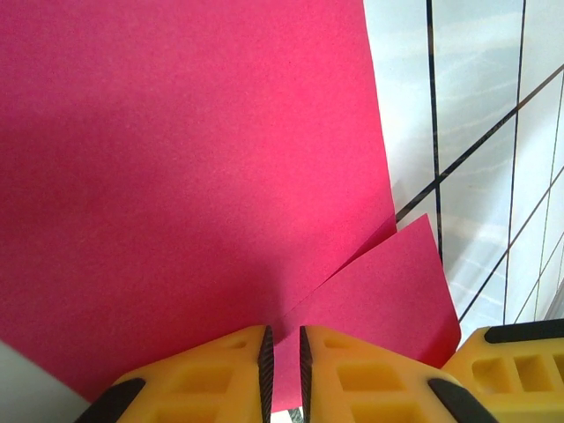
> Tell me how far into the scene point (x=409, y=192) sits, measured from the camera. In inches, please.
5.2 inches
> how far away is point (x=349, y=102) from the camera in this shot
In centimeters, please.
9.7 centimeters
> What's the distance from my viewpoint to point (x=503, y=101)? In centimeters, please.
18.3 centimeters
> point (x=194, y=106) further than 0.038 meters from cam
yes
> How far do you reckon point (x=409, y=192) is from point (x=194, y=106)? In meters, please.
0.094 meters
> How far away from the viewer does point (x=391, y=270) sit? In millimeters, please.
119 millimeters
